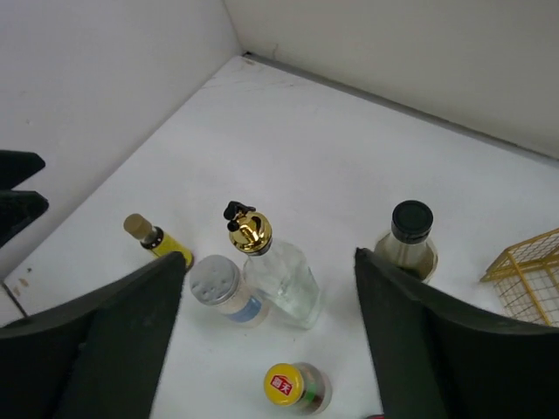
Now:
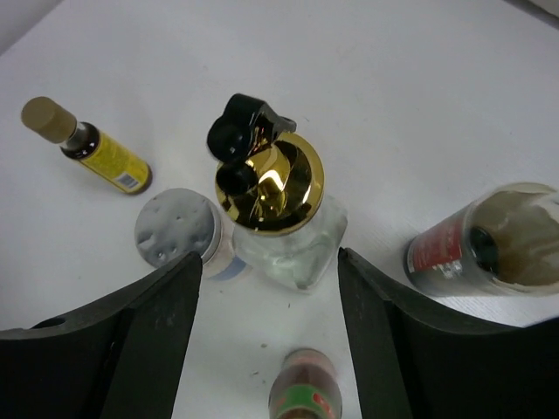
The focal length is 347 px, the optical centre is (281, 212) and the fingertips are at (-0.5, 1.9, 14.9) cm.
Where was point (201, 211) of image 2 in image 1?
[227, 266]
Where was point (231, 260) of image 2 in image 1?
[247, 300]
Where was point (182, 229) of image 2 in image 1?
[217, 277]
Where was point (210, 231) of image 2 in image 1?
[232, 277]
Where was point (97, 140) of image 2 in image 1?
[162, 237]
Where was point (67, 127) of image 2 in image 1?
[147, 230]
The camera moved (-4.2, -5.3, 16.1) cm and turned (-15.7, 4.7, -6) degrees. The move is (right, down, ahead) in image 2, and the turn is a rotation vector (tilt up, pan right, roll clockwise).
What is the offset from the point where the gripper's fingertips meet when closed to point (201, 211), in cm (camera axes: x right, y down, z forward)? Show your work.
In image 1: (227, 266)
Lens distortion: small
Without the rotation = (227, 266) rotated by (15.7, -4.7, 6) degrees = (197, 163)
Parallax in y = 163 − 211 = -48 px
Pixels from centre = 163 − 212 = -49 px
Depth = (focal length × move down − pixels from centre × move ahead) ÷ parallax = (347 × (-5.3) − (-49) × 16.1) ÷ (-48) = (-1839.1 − (-788.9)) ÷ (-48) = -1050.2 ÷ (-48) = 21.9 cm
Right of the camera = (x − centre x) × depth ÷ focal length = (201 − 281) × 21.9 ÷ 347 = -5.0 cm
Down from the camera = (y − centre y) × depth ÷ focal length = (211 − 212) × 21.9 ÷ 347 = -0.1 cm
Offset = (right, down, depth) − fingertips = (-5.0, -0.1, 21.9) − (-0.5, 1.9, 14.9) = (-4.5, -2.0, 7.0) cm
Between the fingers? no
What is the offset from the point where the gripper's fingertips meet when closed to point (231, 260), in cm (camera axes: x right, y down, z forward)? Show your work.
In image 1: (247, 300)
Lens distortion: small
Without the rotation = (247, 300) rotated by (15.7, -4.7, 6) degrees = (215, 198)
Parallax in y = 198 − 260 = -62 px
Pixels from centre = 198 − 212 = -14 px
Depth = (focal length × move down − pixels from centre × move ahead) ÷ parallax = (347 × (-5.3) − (-14) × 16.1) ÷ (-62) = (-1839.1 − (-225.4)) ÷ (-62) = -1613.7 ÷ (-62) = 26.0 cm
Right of the camera = (x − centre x) × depth ÷ focal length = (231 − 281) × 26.0 ÷ 347 = -3.7 cm
Down from the camera = (y − centre y) × depth ÷ focal length = (260 − 212) × 26.0 ÷ 347 = 3.6 cm
Offset = (right, down, depth) − fingertips = (-3.7, 3.6, 26.0) − (-0.5, 1.9, 14.9) = (-3.2, 1.7, 11.1) cm
Between the fingers? no
